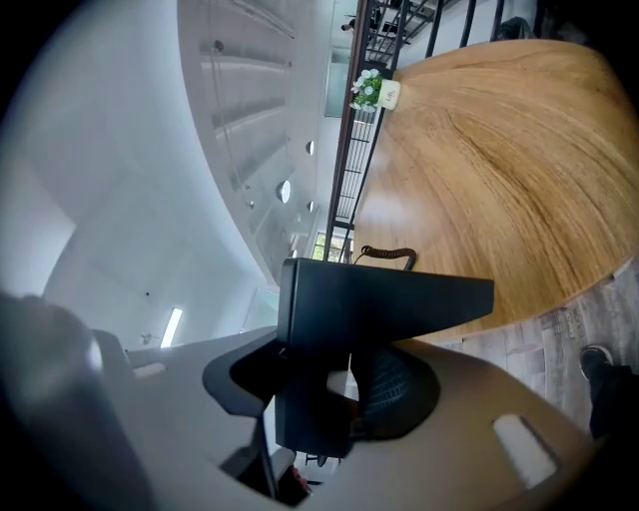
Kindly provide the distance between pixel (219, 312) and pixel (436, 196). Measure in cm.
About 369.1 cm.
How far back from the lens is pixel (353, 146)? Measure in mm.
About 4806 mm.
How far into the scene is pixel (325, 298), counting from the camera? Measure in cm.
About 8.0 cm.
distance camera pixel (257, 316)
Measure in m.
About 3.059 m.
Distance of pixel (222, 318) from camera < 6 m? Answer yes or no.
Yes.
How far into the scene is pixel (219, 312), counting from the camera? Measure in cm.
About 270.0 cm.
